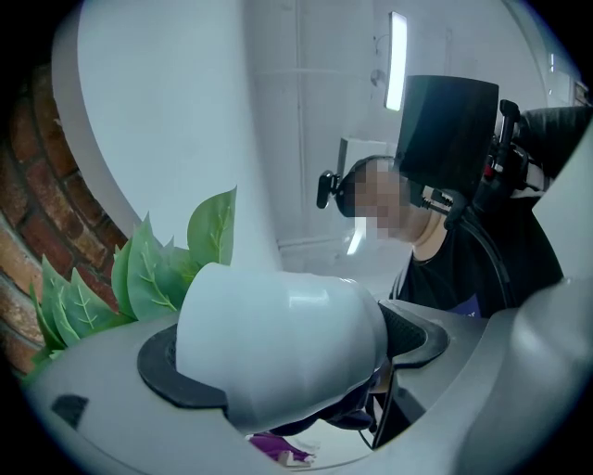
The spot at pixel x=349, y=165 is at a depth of 60.7 in.
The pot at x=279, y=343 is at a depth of 2.2 in.
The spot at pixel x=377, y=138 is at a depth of 70.9 in.
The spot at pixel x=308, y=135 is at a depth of 65.1 in.
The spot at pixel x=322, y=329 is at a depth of 2.5 in.
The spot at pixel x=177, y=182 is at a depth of 10.3 in.
